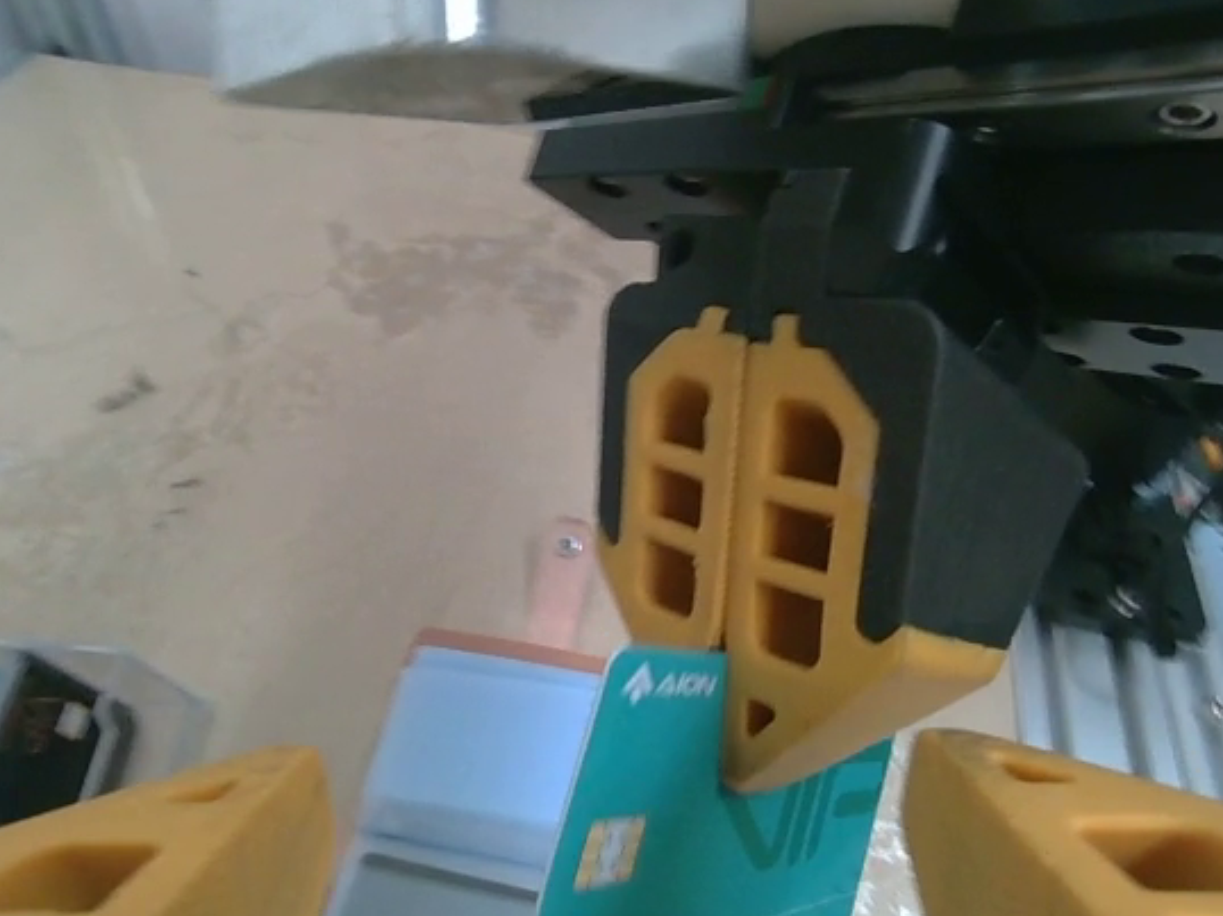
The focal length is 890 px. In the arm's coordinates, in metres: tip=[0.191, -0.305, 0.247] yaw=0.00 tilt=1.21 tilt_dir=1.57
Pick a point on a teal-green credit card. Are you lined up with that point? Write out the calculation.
Teal-green credit card: pixel (689, 876)
Spot straight below the gripper: (603, 829)
Error right in the picture ≈ 0.013 m
Error up in the picture ≈ 0.001 m
Picture right, in the arm's axes = (cos(yaw), sin(yaw)) = (cos(0.00), sin(0.00)) = (1.000, 0.000)
Picture up, in the arm's axes = (-sin(yaw), cos(yaw)) = (0.000, 1.000)
Move = error right · picture right + error up · picture up = 0.013 · (1.000, 0.000) + 0.001 · (0.000, 1.000) = (0.013, 0.001) m
New position = tip + move = (0.191, -0.305) + (0.013, 0.001) = (0.204, -0.304) m
Distance to move = √(0.013² + 0.001²) = 0.013 m
Lined up (within 0.02 m)? 0.013 < 0.02, so yes
